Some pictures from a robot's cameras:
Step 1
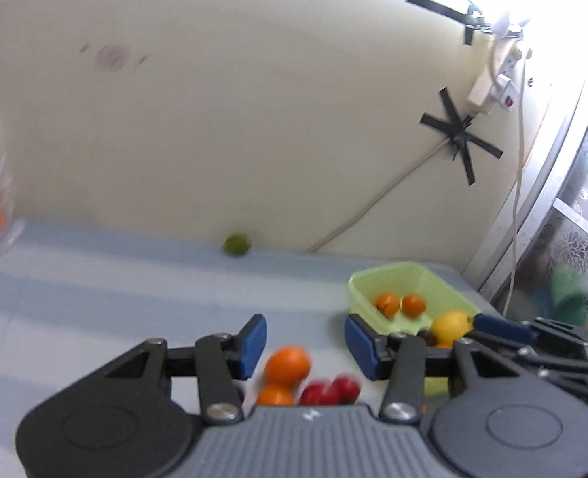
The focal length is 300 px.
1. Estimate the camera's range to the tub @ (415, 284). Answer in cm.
around 40.1 centimeters
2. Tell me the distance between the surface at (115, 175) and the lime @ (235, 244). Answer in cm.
around 18.3 centimeters
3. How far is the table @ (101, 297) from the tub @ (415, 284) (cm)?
around 39.1 centimeters
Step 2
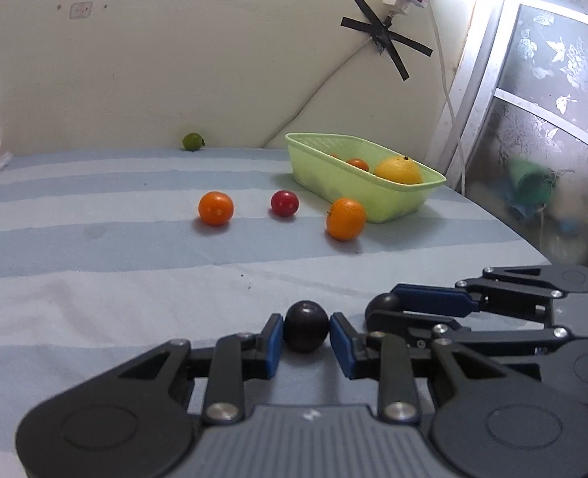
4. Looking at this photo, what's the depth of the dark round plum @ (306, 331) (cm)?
around 14.4 centimeters
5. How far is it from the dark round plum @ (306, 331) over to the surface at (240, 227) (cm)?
around 13.0 centimeters
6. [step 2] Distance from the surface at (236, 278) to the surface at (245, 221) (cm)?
around 7.7 centimeters
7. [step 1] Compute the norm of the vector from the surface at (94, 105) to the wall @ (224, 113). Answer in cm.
around 15.8 centimeters
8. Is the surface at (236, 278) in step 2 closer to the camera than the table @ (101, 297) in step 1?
yes
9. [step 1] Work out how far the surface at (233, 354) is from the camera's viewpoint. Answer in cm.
around 9.8 centimeters
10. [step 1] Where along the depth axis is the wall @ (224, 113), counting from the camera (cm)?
around 32.2 centimeters
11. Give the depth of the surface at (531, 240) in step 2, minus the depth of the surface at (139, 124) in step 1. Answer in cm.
21.3 centimeters
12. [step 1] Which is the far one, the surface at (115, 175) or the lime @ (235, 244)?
the lime @ (235, 244)
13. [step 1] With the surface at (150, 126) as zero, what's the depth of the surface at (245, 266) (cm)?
around 7.5 centimeters
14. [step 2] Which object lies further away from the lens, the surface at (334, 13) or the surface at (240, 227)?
the surface at (334, 13)
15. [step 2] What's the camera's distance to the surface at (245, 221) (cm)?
around 26.0 centimeters
